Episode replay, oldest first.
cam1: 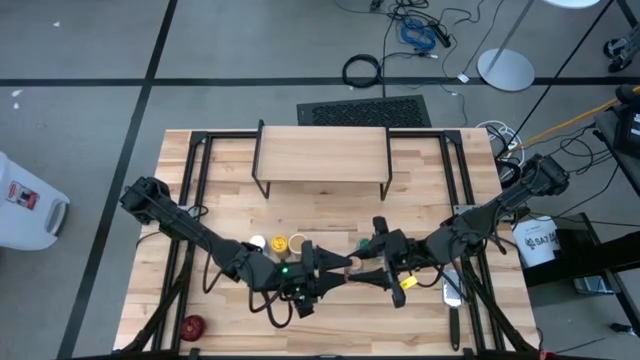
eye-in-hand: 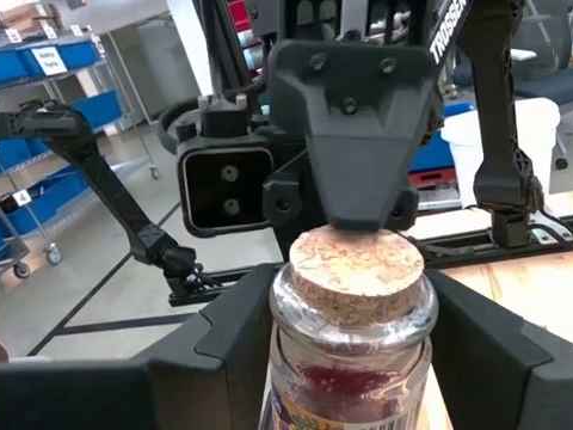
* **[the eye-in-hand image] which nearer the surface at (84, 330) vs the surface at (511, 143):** The surface at (511, 143)
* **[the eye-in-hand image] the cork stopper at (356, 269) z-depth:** 3.3 in
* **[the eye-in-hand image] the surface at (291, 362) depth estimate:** 3.5 in
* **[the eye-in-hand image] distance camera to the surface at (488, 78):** 17.7 in
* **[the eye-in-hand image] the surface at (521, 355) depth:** 2.3 in
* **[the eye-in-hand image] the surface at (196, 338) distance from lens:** 2.6 in
